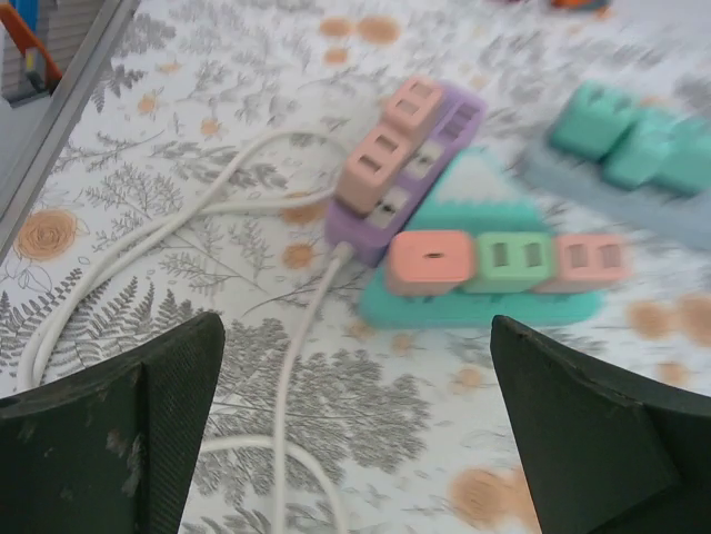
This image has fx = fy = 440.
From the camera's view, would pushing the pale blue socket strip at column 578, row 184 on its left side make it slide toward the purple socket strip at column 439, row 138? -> no
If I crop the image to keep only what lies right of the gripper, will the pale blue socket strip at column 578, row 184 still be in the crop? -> yes
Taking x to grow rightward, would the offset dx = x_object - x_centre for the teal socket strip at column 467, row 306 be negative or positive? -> positive
